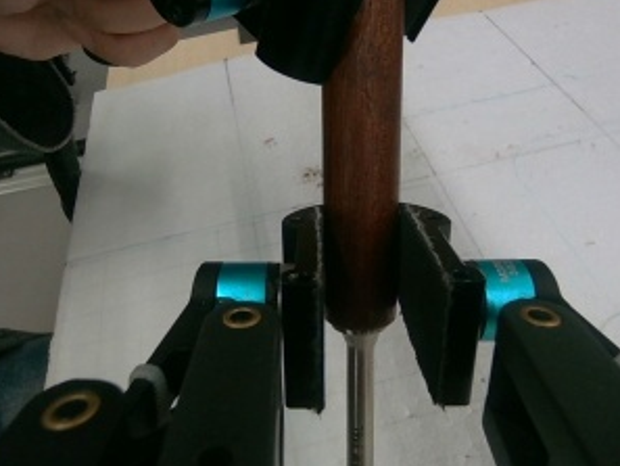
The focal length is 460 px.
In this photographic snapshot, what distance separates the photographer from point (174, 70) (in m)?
0.434

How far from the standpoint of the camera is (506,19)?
421 mm

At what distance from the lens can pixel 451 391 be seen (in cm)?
7.8

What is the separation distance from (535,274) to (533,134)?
28.4 centimetres

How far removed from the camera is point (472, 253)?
0.261 metres

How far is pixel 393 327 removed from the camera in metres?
0.239

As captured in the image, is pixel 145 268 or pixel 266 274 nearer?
pixel 266 274

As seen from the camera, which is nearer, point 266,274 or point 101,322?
point 266,274

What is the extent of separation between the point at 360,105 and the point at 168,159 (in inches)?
11.25

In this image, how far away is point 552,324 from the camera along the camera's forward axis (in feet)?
0.212

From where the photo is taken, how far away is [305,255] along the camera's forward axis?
0.261 feet

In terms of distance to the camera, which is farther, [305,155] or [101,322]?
[305,155]

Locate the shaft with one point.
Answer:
(358, 406)

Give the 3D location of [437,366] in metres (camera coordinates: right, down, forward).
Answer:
(0.022, 0.023, 0.078)

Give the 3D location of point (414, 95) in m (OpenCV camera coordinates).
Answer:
(0.084, -0.110, 0.361)

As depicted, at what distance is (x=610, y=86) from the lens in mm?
342

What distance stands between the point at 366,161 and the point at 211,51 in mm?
420
